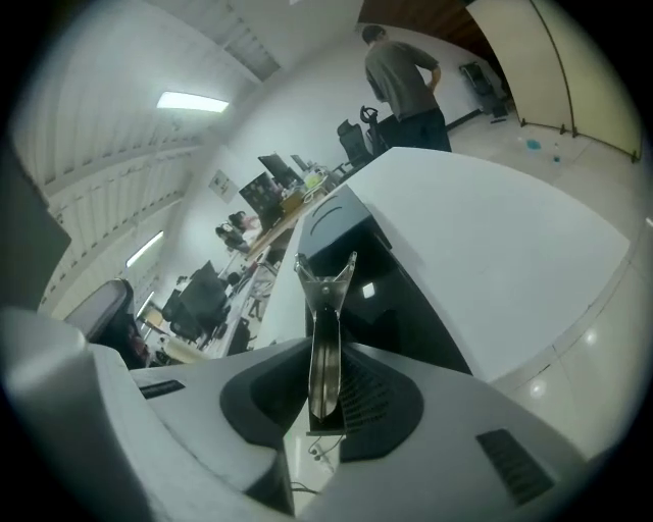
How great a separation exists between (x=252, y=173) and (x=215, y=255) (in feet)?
9.22

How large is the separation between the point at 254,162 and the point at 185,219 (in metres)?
2.79

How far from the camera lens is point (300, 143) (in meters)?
2.86

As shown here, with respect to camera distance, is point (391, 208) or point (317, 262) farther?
point (391, 208)

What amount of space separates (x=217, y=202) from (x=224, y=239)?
6.981 feet

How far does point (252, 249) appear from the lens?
5.799 ft

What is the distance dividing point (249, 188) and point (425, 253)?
151.5cm

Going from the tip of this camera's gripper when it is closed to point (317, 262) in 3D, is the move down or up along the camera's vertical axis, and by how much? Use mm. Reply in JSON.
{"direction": "up", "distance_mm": 55}

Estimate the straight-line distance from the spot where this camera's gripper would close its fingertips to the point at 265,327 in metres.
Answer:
0.31

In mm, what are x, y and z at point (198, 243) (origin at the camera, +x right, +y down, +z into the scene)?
(-3945, -649, 3999)

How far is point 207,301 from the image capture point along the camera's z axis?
2.591 ft

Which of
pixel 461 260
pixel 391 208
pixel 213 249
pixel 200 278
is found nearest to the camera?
pixel 461 260

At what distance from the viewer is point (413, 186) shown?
13.20 inches

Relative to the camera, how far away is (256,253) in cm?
169.3

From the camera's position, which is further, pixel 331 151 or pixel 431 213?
pixel 331 151

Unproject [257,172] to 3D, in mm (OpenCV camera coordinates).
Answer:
(-1585, -2134, 3142)

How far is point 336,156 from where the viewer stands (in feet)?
10.04

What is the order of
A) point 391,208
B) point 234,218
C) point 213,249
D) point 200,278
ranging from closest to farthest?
point 391,208
point 200,278
point 234,218
point 213,249

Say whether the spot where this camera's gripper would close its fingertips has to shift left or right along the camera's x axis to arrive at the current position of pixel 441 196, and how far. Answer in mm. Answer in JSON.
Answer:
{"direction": "right", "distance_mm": 236}

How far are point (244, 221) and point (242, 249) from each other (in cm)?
45.5

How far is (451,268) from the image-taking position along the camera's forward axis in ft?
0.53

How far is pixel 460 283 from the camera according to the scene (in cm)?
14.4

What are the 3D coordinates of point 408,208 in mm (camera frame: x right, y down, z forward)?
(177, -118, 297)

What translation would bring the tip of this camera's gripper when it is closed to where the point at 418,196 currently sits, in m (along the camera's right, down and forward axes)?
(0.214, -0.204, 0.191)

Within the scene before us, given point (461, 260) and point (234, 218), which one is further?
point (234, 218)

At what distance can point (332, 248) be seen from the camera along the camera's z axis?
0.792ft

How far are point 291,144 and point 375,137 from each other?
2234mm
